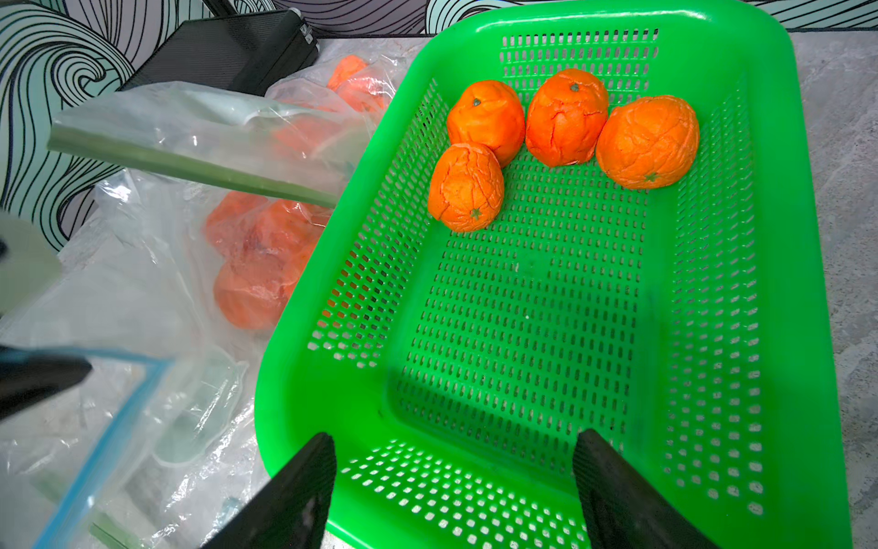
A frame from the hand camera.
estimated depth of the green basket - 238 millimetres
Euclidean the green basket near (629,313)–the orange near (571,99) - 169 millimetres
